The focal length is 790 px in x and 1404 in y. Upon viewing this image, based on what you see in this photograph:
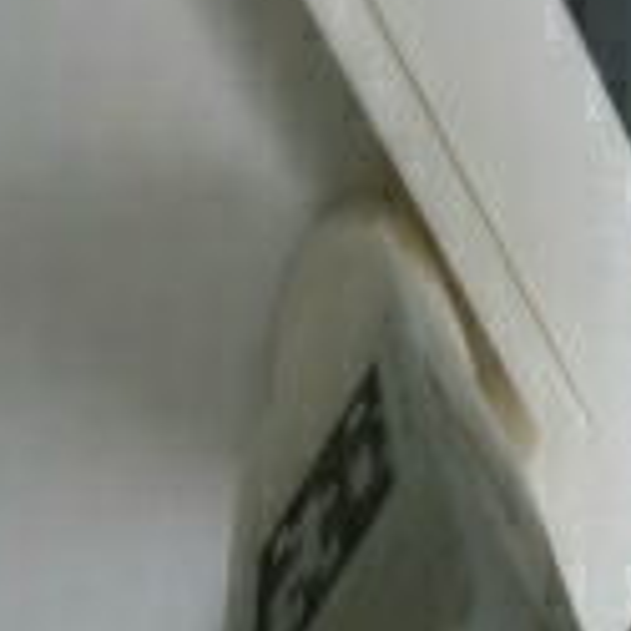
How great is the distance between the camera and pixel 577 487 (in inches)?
5.01

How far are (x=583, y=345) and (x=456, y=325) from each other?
0.80 inches

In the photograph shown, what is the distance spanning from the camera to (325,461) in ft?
0.309

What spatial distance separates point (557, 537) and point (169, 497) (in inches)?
2.81

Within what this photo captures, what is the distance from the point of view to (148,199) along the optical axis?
144 millimetres

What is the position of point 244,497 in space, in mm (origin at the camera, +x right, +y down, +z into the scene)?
(-10, 15, 115)

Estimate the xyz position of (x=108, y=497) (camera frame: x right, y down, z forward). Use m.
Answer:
(-0.038, 0.019, 0.152)

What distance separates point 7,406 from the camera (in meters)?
0.149

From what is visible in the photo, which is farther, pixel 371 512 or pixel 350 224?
pixel 350 224

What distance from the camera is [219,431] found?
0.494 ft

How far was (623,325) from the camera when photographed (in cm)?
12.4

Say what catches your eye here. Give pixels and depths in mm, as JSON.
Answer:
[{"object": "leg", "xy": [416, 557], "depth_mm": 66}]

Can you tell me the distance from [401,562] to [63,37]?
95mm

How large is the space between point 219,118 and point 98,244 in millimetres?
25

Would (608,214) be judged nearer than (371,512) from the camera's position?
No

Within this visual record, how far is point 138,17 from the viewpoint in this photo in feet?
0.457

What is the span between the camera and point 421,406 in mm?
79

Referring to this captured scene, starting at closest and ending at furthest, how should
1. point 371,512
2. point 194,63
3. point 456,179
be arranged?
1. point 371,512
2. point 456,179
3. point 194,63
